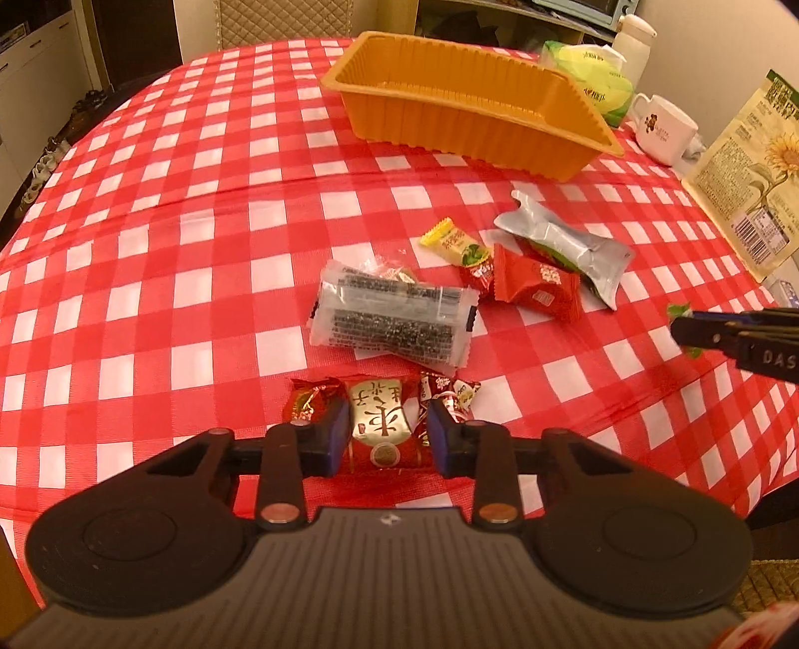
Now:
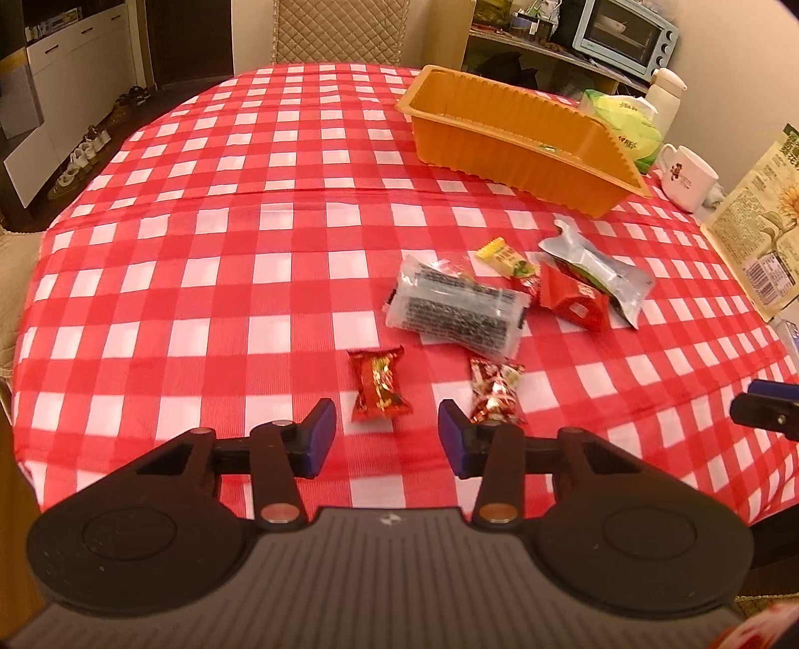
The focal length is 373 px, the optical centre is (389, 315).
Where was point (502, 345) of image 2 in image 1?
[448, 353]
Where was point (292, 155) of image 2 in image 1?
[218, 152]
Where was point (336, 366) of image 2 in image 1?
[262, 396]
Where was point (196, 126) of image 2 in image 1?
[125, 133]
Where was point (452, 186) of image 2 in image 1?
[393, 164]
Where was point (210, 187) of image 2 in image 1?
[134, 202]
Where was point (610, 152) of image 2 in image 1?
[576, 107]
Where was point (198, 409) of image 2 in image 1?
[130, 454]
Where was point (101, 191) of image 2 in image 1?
[35, 222]
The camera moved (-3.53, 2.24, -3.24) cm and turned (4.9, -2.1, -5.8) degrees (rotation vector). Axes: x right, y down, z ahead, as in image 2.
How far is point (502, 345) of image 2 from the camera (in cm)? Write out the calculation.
Same point in image 1: (448, 353)
Lens distortion: small
Without the rotation = (448, 353) rotated by (-4.9, 2.1, 5.8) degrees = (457, 393)
Disparity in y = 393 - 345 = 48 px
Pixels from centre = 393 - 315 = 78 px
Depth = (focal length * move down - pixels from centre * move ahead) / disparity = (373 * 2.24 - 78 * (-3.24)) / 48 = (835.52 - (-252.72)) / 48 = 1088.24 / 48 = 22.7 cm
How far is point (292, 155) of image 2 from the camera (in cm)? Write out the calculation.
Same point in image 1: (218, 152)
Lens distortion: too large to triangulate
Depth: about 35.2 cm
